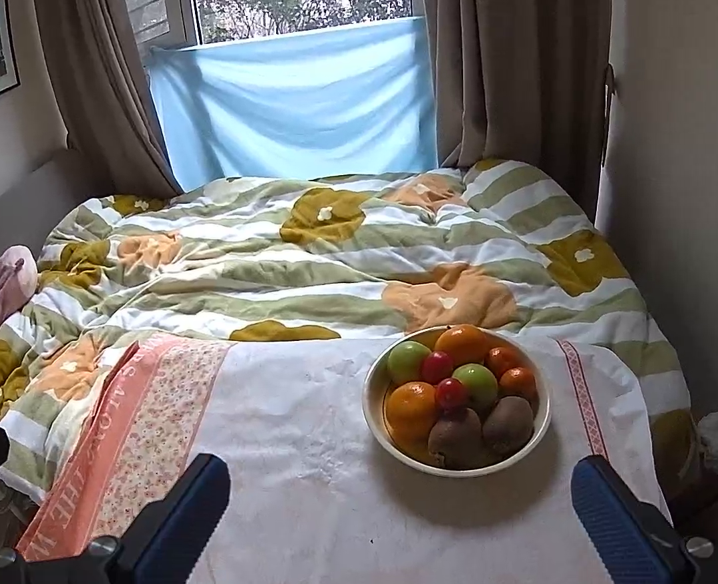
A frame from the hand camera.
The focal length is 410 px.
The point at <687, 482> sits 525 millimetres from the camera.
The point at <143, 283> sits 1080 millimetres from the camera.
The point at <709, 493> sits 473 millimetres from the camera.
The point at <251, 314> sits 915 millimetres from the camera.
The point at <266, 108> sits 1518 millimetres from the camera.
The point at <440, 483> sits 356 millimetres from the camera.
